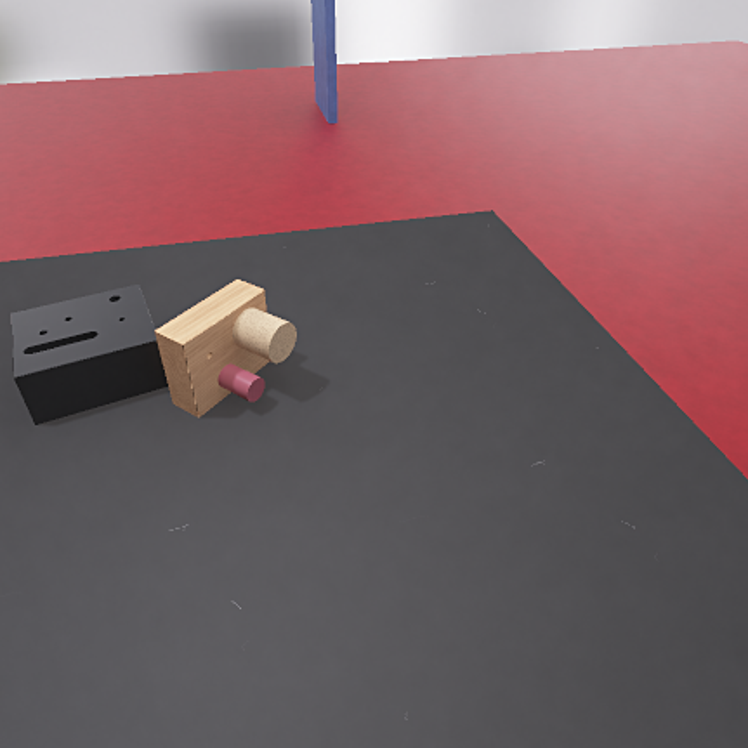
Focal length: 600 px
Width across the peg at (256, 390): 21mm
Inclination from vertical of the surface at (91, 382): 0 degrees
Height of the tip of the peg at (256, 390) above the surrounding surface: 33mm
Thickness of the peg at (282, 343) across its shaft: 35mm
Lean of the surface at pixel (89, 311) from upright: 90 degrees
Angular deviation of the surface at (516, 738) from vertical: 90 degrees
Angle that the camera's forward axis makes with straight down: 50 degrees
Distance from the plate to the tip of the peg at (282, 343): 39mm
